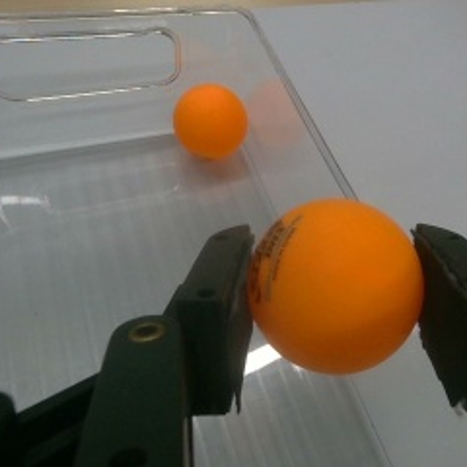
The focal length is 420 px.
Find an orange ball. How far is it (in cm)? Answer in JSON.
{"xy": [337, 287], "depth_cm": 7.1}
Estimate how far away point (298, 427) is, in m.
0.18
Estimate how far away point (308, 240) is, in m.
0.07
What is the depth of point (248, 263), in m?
0.09
